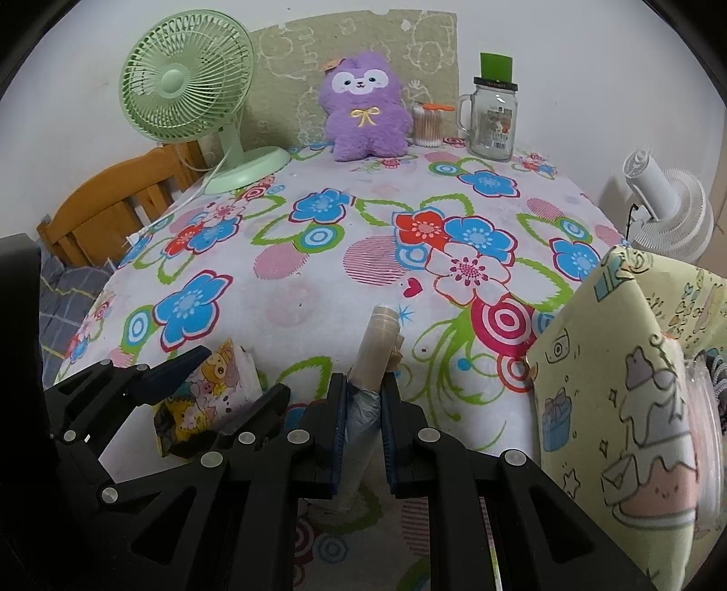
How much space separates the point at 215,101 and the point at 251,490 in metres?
0.420

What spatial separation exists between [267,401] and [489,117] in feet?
1.525

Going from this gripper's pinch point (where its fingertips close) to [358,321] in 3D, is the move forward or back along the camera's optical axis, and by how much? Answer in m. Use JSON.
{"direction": "forward", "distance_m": 0.061}

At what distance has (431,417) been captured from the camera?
0.466ft

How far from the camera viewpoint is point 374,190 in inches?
12.41

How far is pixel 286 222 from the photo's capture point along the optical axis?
28.7cm

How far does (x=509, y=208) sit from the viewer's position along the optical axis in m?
0.269

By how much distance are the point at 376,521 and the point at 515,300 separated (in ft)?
0.563

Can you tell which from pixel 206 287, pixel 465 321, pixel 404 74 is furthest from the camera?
pixel 404 74

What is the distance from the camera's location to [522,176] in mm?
332

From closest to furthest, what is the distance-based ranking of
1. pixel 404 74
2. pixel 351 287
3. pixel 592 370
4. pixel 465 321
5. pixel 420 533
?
pixel 592 370, pixel 420 533, pixel 465 321, pixel 351 287, pixel 404 74

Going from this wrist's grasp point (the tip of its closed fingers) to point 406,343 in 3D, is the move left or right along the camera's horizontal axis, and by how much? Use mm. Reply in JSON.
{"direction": "right", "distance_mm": 27}

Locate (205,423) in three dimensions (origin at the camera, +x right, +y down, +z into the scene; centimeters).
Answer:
(-8.0, 5.8, 12.0)

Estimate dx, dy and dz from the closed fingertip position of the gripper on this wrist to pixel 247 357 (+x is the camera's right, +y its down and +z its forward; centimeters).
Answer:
(-6.5, -1.1, 1.8)

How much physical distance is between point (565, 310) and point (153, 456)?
0.847ft

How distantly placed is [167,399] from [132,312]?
17.3 centimetres

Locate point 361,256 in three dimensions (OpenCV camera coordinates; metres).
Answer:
(0.000, -0.047, 0.234)

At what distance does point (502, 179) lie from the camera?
322mm

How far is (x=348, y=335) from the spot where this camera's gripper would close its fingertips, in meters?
0.059

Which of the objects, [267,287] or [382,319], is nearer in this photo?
[382,319]

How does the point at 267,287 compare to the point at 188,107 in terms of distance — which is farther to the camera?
the point at 188,107

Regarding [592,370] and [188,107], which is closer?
[592,370]

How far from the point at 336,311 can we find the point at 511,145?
1.322 feet

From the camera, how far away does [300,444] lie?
0.076m

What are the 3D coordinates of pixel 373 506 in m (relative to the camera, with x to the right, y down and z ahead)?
(0.006, 0.097, 0.114)

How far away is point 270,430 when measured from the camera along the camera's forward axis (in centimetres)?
11.5

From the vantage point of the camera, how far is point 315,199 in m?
0.315
